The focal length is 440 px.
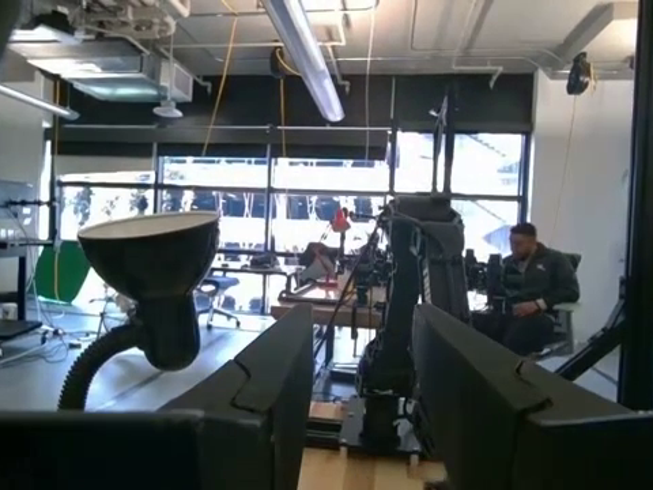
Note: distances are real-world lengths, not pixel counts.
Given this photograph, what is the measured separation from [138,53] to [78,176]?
1.639 meters

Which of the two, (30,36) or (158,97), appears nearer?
(30,36)

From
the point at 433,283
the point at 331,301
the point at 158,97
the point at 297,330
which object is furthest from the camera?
the point at 158,97

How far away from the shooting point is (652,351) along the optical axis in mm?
612

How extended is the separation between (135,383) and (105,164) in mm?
2544

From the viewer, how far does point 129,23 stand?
3276mm

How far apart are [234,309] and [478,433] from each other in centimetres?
423.3

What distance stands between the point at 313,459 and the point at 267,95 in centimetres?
409.2

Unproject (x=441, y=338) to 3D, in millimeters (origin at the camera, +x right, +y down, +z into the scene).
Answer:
(23, 18, 86)

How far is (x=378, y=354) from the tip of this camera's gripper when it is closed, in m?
0.589

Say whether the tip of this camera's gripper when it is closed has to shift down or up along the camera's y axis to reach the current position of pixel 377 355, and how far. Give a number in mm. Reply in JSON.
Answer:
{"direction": "down", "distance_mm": 150}

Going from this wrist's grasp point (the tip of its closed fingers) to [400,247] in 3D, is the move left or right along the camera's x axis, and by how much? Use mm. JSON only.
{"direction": "right", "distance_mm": 82}

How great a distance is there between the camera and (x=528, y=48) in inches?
143.34

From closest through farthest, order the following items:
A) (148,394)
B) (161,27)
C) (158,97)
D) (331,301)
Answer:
(331,301)
(148,394)
(161,27)
(158,97)

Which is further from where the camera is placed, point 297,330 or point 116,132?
point 116,132

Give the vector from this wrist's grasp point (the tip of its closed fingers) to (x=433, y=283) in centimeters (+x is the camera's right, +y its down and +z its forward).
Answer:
(10.5, 2.2, 36.4)

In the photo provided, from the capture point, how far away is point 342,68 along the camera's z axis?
412.2cm

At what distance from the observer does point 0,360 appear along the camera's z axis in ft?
10.474

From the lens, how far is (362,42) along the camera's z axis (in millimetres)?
3705

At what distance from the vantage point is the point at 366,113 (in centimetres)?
418.3

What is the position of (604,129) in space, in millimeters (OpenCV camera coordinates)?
(2344, -969, 3688)

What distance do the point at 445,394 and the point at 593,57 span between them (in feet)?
14.530

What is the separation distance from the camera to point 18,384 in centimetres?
285.2

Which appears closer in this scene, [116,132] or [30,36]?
[30,36]

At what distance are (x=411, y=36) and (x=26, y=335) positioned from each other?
3.831m

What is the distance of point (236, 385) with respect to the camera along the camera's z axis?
6.6 centimetres

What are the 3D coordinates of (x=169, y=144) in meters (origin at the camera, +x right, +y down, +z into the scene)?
(-1.578, -1.005, 4.428)
